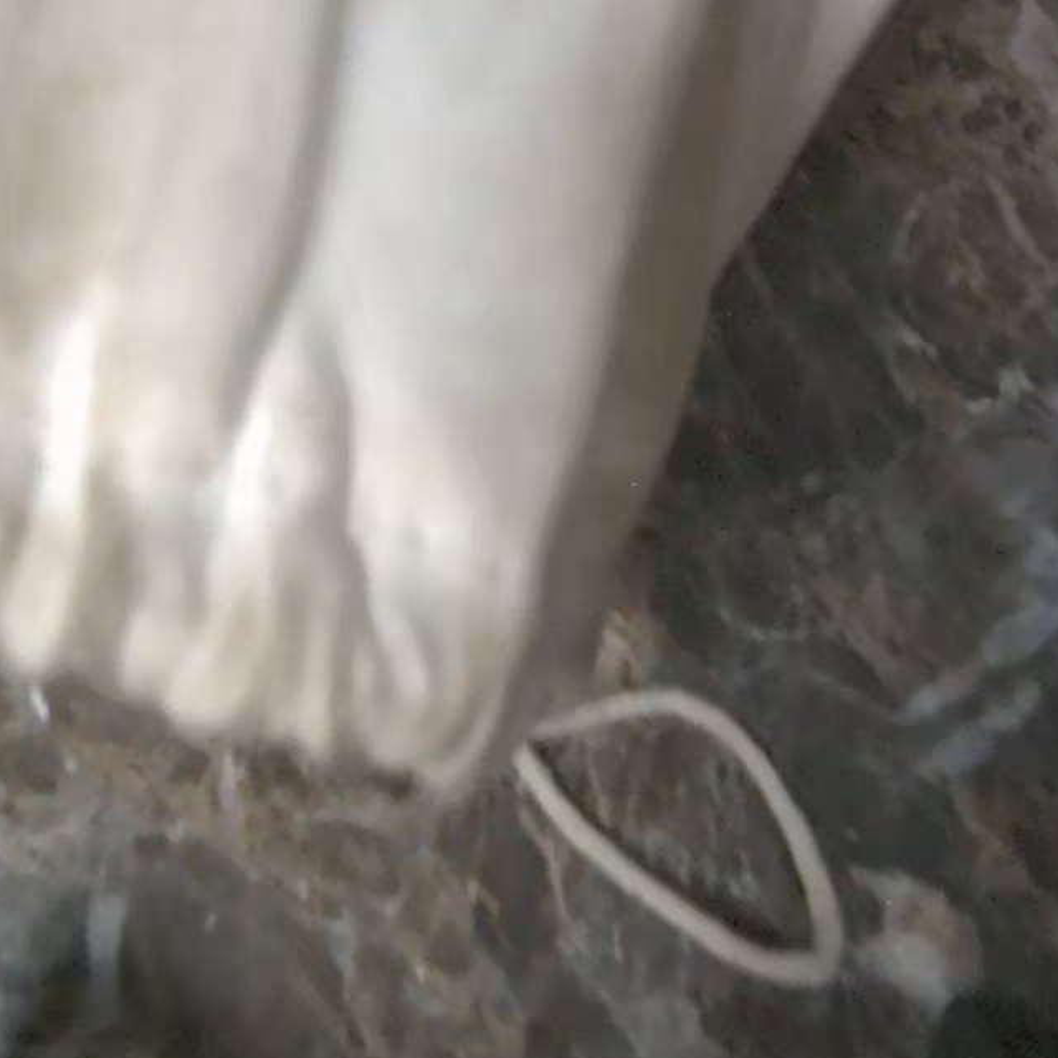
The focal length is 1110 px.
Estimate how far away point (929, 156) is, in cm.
15.1
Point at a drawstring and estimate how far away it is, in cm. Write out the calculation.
Location: (779, 964)
Edge pixels: (643, 905), (764, 752)
Apparent span = √((764 - 643)² + (905 - 752)²) = 195 px
True span ≈ 2.0 cm
Distance from the camera = focal length · true span / apparent span = 1110 · 2.0 / 195 = 11.4 cm
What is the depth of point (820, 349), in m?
0.140
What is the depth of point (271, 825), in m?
0.117
